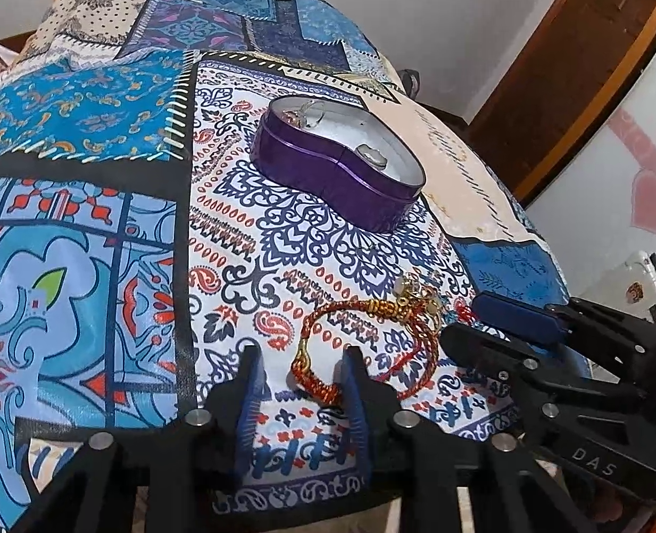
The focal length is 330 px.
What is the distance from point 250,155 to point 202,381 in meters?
0.13

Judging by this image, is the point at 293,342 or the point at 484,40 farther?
the point at 484,40

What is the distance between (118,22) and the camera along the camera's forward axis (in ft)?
1.11

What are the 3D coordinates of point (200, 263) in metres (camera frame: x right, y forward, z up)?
(-0.058, 0.141, 0.002)

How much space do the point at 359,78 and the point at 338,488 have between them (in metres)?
0.42

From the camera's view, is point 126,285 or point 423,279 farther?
point 423,279

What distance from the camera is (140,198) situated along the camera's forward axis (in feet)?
0.47

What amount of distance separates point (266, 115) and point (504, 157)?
6.728 ft

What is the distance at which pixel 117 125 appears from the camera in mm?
173

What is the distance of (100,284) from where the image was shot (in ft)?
0.36

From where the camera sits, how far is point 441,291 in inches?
6.94

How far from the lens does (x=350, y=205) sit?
0.18 metres

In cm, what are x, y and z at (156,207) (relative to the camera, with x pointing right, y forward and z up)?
(-8.6, 14.7, 3.1)

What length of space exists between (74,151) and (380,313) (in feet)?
0.64

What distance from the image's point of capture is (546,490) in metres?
0.05

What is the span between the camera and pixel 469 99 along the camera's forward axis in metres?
1.93

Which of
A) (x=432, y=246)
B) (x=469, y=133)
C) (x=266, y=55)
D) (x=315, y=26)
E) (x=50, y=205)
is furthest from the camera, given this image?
(x=469, y=133)

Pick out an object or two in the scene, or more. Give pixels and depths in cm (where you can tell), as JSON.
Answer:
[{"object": "patchwork cloth", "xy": [38, 305], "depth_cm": 9.1}, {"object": "purple heart-shaped tin", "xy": [341, 166], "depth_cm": 16.8}, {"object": "wooden door", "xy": [596, 39]}, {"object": "red-and-gold braided bracelet", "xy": [367, 315]}]
